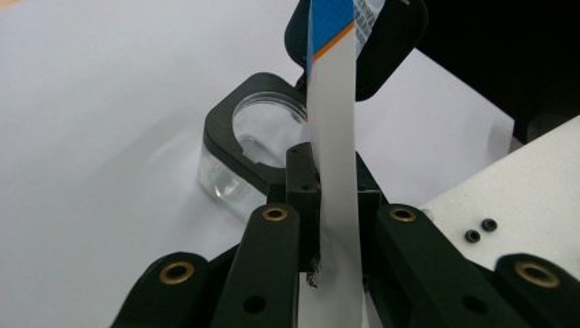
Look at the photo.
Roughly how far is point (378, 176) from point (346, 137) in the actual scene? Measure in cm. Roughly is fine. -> about 24 centimetres
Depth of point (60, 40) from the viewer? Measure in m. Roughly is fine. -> about 0.26 metres
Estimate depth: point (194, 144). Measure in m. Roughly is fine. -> about 0.25 metres
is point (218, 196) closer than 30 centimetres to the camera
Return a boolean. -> true
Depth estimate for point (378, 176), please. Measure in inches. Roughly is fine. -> about 12 inches
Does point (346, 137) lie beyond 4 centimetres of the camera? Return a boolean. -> true
